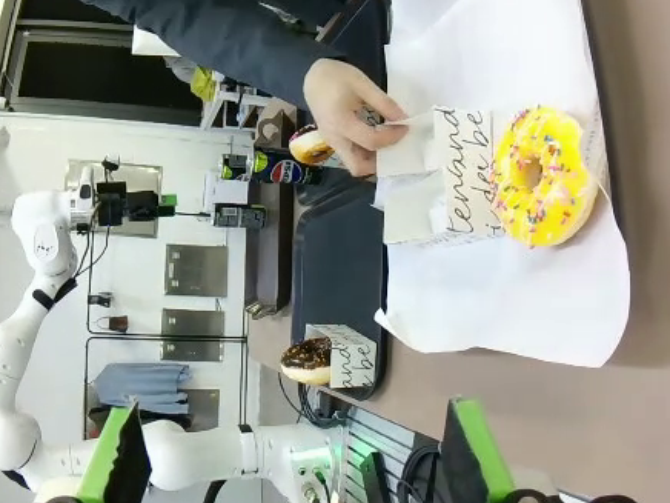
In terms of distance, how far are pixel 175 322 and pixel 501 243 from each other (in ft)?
11.240

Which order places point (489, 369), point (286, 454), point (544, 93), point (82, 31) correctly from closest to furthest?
1. point (544, 93)
2. point (489, 369)
3. point (286, 454)
4. point (82, 31)

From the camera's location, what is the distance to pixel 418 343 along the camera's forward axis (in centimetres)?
48.1

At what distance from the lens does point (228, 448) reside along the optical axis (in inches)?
41.38

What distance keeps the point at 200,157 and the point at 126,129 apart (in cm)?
59.4

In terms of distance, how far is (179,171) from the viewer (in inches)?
154.13

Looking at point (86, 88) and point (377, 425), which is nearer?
point (377, 425)

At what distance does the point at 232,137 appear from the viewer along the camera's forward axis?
4083mm

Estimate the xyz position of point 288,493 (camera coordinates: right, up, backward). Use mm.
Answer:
(-88, -494, -1066)

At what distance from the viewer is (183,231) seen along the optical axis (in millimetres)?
3687

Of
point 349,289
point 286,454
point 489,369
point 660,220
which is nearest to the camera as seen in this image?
point 660,220

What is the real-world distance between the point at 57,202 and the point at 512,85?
91.7 cm

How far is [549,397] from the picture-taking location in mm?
375

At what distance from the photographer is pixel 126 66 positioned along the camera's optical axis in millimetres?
3892

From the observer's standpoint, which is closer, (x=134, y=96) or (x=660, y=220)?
(x=660, y=220)

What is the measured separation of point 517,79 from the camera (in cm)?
39.0

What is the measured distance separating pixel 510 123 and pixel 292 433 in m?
0.902

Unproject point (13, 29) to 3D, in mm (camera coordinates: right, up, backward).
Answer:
(-2450, 1741, -3562)

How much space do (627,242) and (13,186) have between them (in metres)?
4.069

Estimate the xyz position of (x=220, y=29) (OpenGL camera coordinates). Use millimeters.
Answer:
(-136, 273, -637)

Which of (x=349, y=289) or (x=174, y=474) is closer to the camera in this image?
(x=349, y=289)

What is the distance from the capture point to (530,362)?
1.304 feet

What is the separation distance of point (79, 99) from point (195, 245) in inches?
57.54
